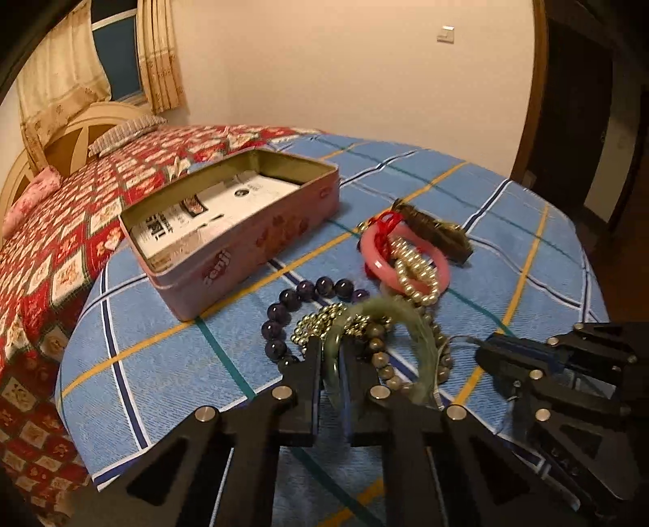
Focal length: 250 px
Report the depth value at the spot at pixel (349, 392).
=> About 8.0 cm.
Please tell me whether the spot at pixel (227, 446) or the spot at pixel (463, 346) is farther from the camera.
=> The spot at pixel (463, 346).
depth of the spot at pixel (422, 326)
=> About 12.8 cm.
